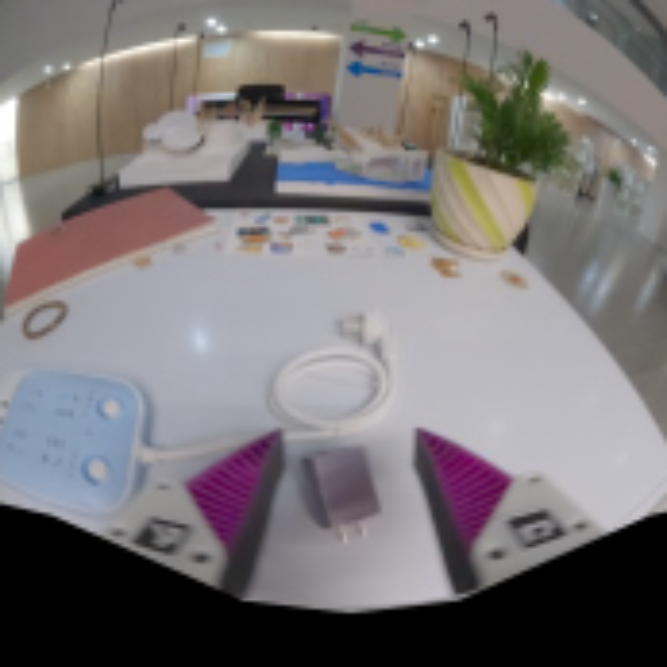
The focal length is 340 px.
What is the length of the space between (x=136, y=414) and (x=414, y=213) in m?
0.690

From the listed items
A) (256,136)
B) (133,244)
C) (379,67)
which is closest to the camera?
(133,244)

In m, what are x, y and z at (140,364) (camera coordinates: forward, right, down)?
(0.275, -0.179, 0.032)

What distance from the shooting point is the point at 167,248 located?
0.441 meters

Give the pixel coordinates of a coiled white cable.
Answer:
[329, 383]

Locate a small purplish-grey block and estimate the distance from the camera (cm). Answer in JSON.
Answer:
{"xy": [337, 483], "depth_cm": 17.7}

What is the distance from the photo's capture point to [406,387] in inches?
11.40

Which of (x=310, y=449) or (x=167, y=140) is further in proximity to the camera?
(x=167, y=140)

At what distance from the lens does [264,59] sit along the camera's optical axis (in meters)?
3.756

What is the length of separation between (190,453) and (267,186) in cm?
69.8

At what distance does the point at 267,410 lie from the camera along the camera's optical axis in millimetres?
258

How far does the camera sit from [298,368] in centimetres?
28.5

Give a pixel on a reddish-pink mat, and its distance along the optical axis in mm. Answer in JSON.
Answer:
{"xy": [109, 244], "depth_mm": 422}

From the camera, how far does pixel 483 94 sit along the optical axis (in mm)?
372

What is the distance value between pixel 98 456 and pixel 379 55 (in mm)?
3768

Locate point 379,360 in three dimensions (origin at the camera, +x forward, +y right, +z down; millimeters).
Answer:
(305, 42, 25)

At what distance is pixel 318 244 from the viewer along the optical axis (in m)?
0.483

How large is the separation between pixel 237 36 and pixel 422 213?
523.5cm

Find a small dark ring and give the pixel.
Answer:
(48,321)

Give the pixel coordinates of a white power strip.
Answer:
(63,429)

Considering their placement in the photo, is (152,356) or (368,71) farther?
(368,71)

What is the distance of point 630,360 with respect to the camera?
1.726m

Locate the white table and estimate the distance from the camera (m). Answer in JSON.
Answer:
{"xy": [499, 360], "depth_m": 0.325}
